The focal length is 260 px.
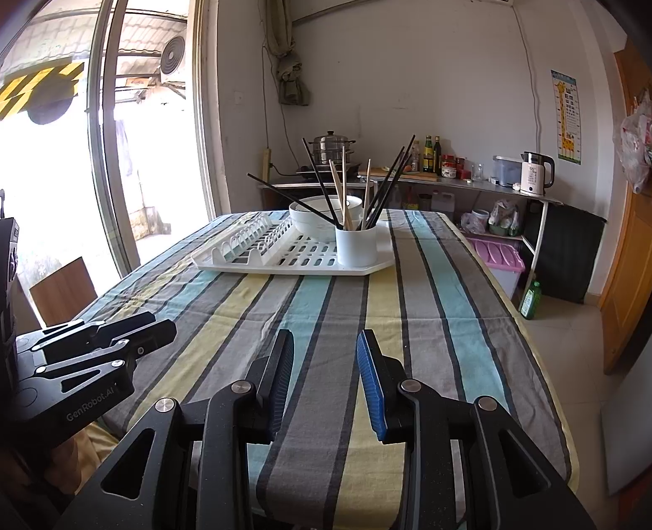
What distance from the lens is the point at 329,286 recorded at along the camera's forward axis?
0.383 m

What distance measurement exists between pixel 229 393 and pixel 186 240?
27.17 inches

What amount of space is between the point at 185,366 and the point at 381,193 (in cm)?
39.1

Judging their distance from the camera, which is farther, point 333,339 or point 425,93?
point 425,93

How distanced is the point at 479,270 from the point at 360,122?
1.600m

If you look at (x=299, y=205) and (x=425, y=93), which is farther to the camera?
(x=425, y=93)

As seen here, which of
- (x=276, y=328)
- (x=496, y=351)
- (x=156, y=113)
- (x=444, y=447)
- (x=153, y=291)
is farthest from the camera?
(x=156, y=113)

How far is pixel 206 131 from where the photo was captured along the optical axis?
3.929 feet

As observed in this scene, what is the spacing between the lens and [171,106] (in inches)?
82.42

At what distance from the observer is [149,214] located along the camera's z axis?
2.999 metres

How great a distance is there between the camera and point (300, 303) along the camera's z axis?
0.348 metres

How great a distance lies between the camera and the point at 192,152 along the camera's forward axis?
4.183ft

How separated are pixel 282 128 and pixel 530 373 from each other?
1.919 metres

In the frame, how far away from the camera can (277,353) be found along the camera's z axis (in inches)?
3.86

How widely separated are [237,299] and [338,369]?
0.195 metres

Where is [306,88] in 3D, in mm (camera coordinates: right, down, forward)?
(-143, -1345, 1620)

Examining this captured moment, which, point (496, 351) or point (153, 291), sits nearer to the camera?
point (496, 351)

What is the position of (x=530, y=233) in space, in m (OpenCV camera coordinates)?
(1.338, -0.216, 1.287)

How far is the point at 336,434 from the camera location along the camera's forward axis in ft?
0.573

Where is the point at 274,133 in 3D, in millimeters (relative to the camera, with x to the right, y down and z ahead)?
(-352, -916, 1601)

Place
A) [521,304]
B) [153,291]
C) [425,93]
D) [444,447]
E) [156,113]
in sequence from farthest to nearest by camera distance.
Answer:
[156,113]
[425,93]
[521,304]
[153,291]
[444,447]

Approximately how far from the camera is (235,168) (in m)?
1.369

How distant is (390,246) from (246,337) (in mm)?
302
